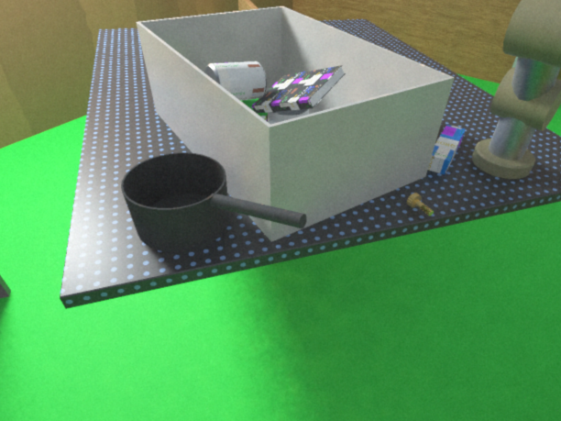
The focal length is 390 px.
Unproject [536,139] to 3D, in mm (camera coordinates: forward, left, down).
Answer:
(998, -677, -188)

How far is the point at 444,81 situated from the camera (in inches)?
27.99

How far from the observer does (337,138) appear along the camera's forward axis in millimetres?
642

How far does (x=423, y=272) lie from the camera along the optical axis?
67.00 inches

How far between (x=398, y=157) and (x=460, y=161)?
0.802ft

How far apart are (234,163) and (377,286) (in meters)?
1.12

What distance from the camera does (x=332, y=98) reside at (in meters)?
1.05

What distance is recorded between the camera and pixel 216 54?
1.09m

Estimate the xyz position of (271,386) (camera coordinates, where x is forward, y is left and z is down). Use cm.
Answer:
(130.5, 2.9, 59.6)

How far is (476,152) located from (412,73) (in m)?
0.25

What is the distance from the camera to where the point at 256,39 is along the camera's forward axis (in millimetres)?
1125

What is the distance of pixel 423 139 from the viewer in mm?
778

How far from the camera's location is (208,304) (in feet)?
5.19

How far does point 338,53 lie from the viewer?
0.97m

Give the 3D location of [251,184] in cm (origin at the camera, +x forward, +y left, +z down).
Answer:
(68.4, 4.9, -4.4)

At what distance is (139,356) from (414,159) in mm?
1165

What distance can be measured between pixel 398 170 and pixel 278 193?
0.29 m
